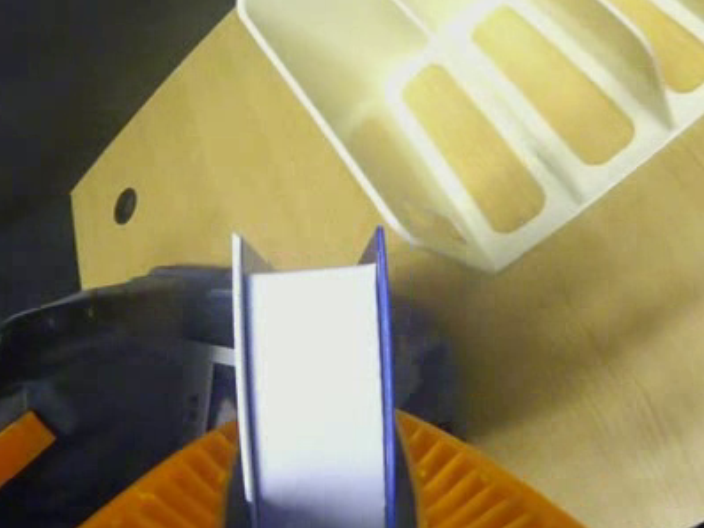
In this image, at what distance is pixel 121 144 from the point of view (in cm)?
74.5

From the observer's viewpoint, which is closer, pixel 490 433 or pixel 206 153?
pixel 490 433

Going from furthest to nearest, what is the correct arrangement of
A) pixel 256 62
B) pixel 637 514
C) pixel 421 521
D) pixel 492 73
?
pixel 256 62 > pixel 492 73 > pixel 637 514 > pixel 421 521

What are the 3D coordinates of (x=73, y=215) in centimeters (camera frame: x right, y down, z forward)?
(-42.6, -7.6, 79.6)

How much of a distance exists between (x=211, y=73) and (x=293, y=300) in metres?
0.606

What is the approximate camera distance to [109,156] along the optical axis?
0.758 m

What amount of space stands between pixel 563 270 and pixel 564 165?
8.0cm

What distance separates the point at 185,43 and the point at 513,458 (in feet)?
2.087

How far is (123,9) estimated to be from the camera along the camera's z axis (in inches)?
21.98

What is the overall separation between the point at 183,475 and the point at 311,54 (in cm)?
34.5

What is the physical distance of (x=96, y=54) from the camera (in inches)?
23.59

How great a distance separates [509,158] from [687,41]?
16.2 centimetres

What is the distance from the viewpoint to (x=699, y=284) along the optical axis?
0.299 metres

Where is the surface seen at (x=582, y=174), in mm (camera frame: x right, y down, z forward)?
(156, -64, 356)

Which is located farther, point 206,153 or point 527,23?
point 206,153

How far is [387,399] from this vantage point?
0.127 metres

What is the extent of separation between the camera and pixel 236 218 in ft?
1.881

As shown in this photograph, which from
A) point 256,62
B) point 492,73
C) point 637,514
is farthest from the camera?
point 256,62

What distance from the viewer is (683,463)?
0.931 feet

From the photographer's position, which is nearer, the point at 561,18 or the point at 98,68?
the point at 561,18

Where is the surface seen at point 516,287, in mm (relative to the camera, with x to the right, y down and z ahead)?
(112, 20, 375)

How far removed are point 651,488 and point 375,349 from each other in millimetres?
280

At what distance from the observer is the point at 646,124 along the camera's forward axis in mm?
328
